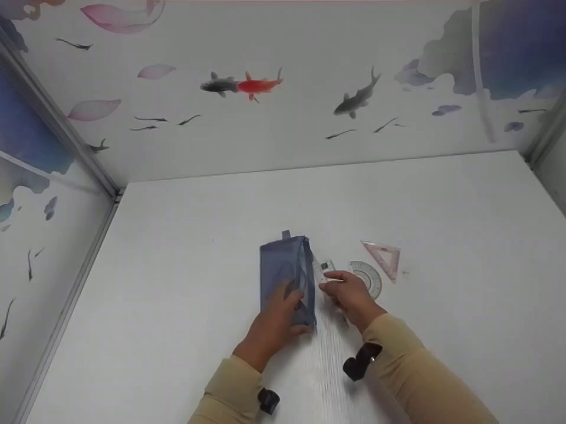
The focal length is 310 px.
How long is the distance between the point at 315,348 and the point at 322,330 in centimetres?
3.5

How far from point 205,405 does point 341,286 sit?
0.926 feet

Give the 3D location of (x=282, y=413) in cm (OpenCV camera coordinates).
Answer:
(-0.1, 34.1, 53.2)

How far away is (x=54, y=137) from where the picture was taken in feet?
2.49

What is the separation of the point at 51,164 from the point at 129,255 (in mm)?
299

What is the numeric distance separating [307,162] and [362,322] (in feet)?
1.54

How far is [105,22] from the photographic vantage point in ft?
1.99

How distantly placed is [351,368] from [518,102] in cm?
72.4

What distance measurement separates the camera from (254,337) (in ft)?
1.68

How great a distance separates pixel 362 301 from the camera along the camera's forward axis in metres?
0.51

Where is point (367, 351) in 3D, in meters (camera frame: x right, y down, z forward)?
(0.127, 0.209, 0.473)

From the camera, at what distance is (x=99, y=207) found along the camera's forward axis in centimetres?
92.8

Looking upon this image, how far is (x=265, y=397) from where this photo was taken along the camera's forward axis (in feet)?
1.55

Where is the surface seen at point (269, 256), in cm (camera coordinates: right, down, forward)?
(-3.1, 10.2, 72.0)

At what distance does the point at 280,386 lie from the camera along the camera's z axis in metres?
0.56

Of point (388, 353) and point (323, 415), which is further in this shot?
point (323, 415)

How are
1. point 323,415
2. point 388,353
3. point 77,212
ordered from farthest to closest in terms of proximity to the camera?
point 77,212
point 323,415
point 388,353

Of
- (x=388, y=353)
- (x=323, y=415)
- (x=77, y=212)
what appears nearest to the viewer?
(x=388, y=353)

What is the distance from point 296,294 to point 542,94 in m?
0.74

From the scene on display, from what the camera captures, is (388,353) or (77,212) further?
(77,212)

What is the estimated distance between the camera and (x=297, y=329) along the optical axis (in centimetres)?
55.3

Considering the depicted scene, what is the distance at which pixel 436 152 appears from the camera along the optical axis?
839 mm
